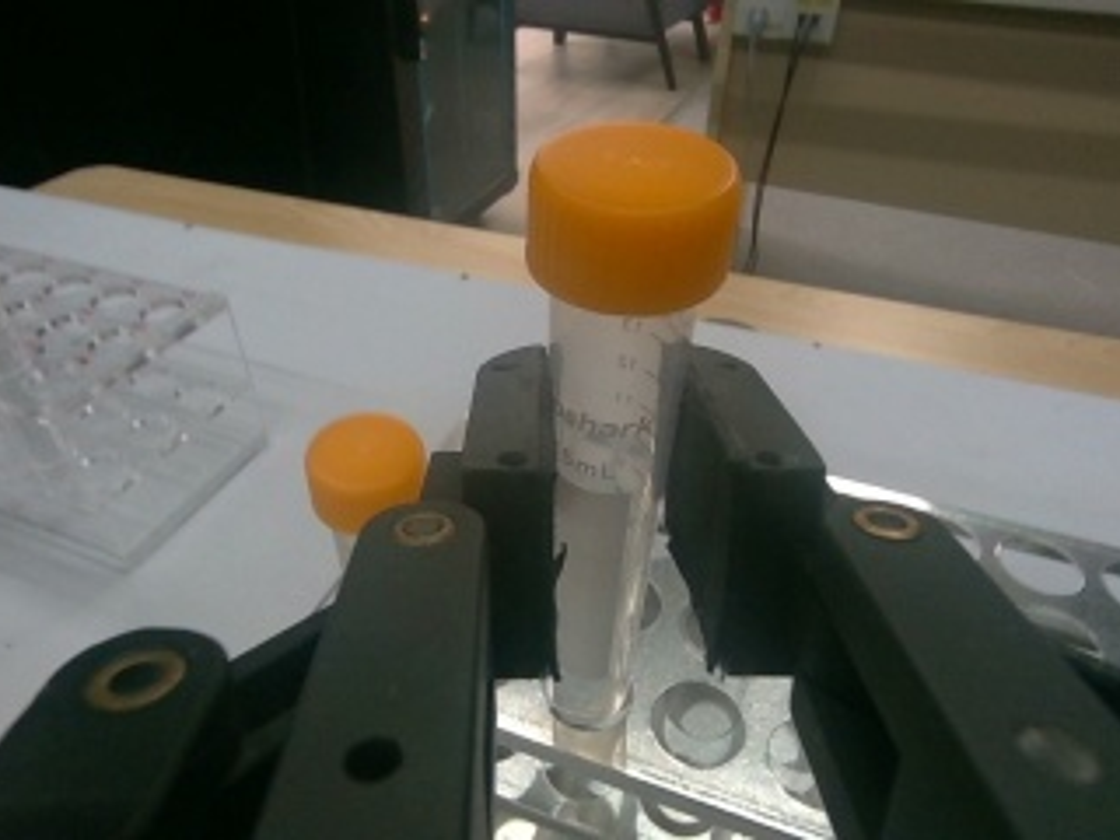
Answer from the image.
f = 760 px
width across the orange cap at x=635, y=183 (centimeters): 1.8
